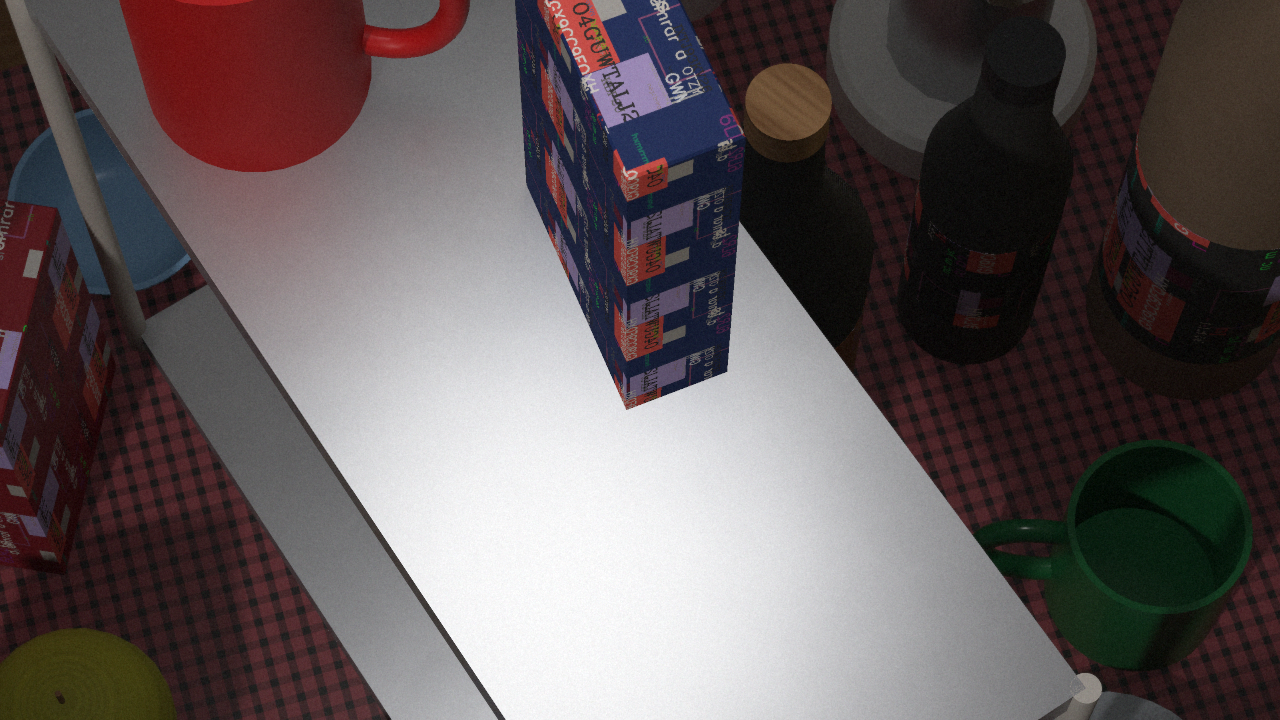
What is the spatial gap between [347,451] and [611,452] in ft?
0.282

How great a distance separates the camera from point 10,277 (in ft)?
4.059

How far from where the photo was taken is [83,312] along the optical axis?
1.320m

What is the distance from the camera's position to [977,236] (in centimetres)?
128.1

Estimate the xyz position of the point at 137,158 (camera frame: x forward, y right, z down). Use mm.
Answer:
(1086, -170, -68)

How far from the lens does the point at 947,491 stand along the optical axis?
1.376m

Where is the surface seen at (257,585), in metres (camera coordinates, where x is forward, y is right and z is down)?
(1.358, -0.162, 0.095)

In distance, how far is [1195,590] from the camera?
135.5cm

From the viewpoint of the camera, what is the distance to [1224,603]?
4.299ft

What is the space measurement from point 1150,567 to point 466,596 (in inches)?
16.94

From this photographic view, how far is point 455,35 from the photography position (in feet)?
3.467

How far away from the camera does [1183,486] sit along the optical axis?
1333 millimetres

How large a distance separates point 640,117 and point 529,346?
17.6 cm

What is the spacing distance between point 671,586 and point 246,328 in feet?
0.547

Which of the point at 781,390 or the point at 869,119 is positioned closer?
the point at 781,390

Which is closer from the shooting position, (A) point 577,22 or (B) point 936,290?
(A) point 577,22

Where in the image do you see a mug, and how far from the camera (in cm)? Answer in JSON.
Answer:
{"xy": [1141, 549], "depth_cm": 136.2}

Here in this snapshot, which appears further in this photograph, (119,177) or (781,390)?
(119,177)
